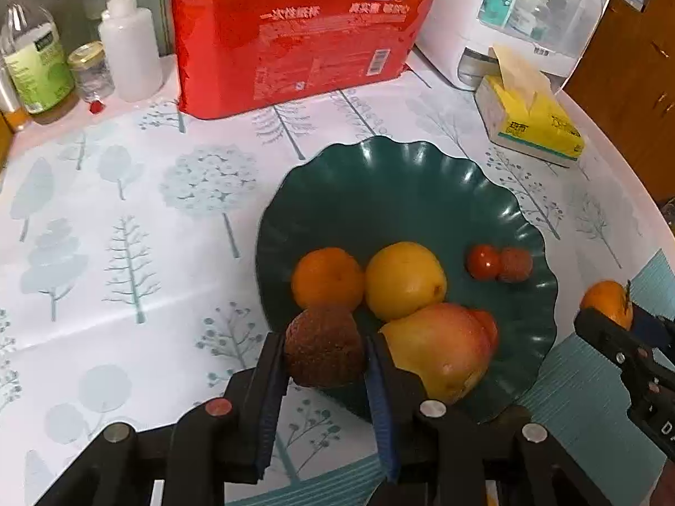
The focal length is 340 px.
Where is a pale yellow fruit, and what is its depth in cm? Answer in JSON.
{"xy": [405, 279], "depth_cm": 19.3}
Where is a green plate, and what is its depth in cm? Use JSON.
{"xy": [359, 199], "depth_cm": 27.3}
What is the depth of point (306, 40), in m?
0.266
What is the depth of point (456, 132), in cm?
35.0
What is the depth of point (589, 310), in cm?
14.3
